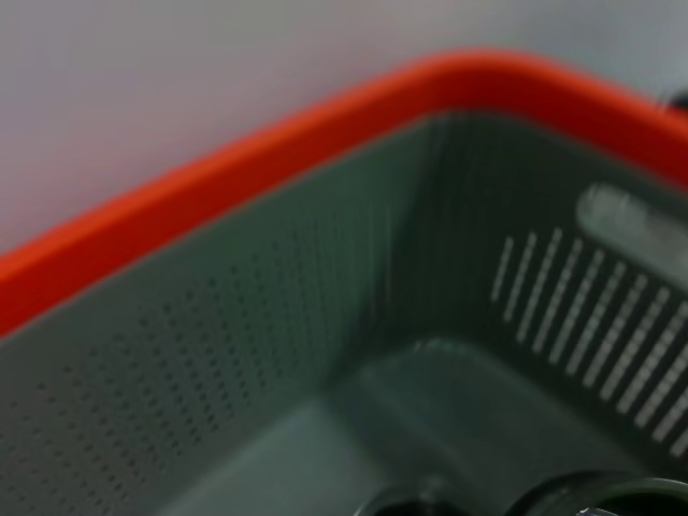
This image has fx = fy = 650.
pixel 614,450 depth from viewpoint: 0.343 metres
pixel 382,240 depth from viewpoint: 0.314 metres
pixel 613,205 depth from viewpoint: 0.274 metres
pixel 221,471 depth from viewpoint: 0.347 metres
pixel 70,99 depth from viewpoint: 0.200 metres
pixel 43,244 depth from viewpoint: 0.208 metres
